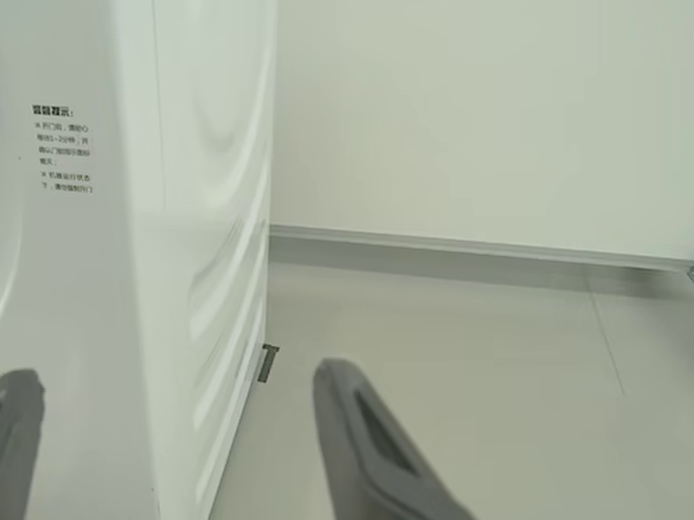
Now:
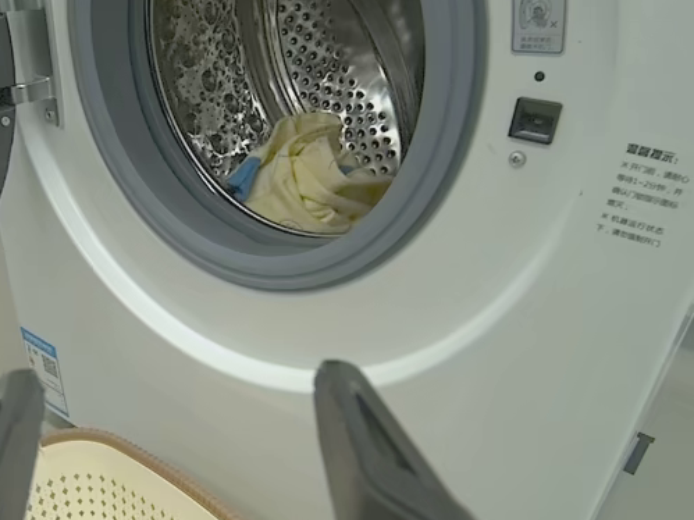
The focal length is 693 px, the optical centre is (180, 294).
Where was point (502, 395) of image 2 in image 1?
[46, 355]
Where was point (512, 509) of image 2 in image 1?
[97, 453]
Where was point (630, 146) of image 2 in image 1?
[35, 108]
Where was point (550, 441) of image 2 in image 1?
[95, 384]
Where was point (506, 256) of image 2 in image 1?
[2, 227]
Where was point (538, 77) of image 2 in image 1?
out of view
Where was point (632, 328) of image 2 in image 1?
[106, 268]
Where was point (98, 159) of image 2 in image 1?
out of view
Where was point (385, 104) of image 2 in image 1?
out of view
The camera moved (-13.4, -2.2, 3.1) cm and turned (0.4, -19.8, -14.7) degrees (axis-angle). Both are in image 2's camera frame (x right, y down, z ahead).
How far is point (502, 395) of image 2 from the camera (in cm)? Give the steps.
Match in image 1: (46, 355)
Lens distortion: small
With the camera's turn undone = (46, 355) rotated by (-0.4, 19.8, 14.7) degrees = (274, 354)
Parallax in x = 274 - 502 = -228 px
Pixels from centre = 274 - 180 = 94 px
Depth = (focal length * move right - pixels from centre * move ahead) / parallax = (693 * (-13.4) - 94 * 3.1) / (-228) = (-9286.2 - 291.4) / (-228) = -9577.6 / (-228) = 42.0 cm
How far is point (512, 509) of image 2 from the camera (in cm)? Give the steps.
Match in image 1: (97, 453)
Lens distortion: small
With the camera's turn undone = (97, 453) rotated by (-0.4, 19.8, 14.7) degrees = (298, 464)
Parallax in x = 298 - 512 = -214 px
Pixels from centre = 298 - 180 = 118 px
Depth = (focal length * move right - pixels from centre * move ahead) / parallax = (693 * (-13.4) - 118 * 3.1) / (-214) = (-9286.2 - 365.8) / (-214) = -9652 / (-214) = 45.1 cm
